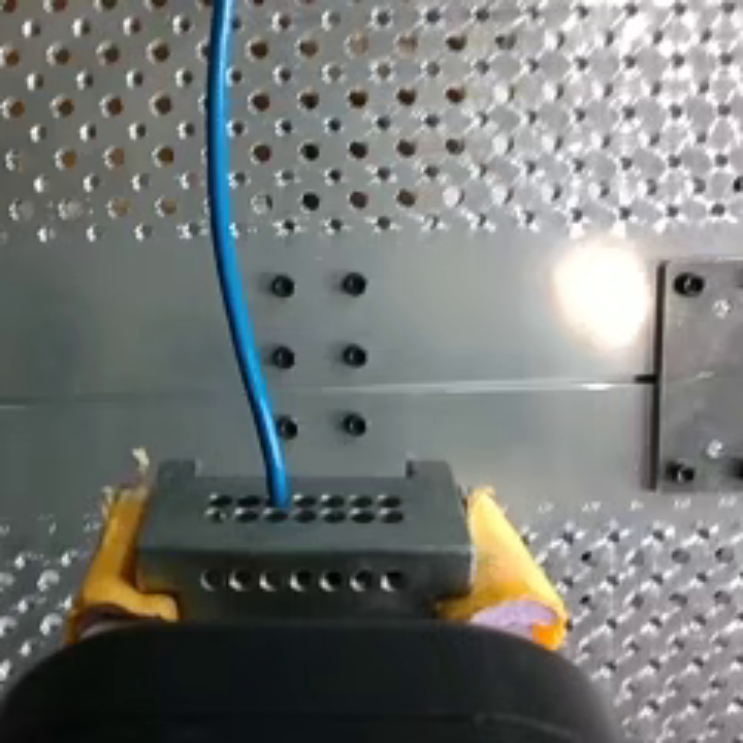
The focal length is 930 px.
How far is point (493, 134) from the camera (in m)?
0.39
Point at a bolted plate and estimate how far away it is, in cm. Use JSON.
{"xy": [716, 373], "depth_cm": 39.9}
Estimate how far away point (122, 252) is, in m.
0.39
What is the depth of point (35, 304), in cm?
39.4
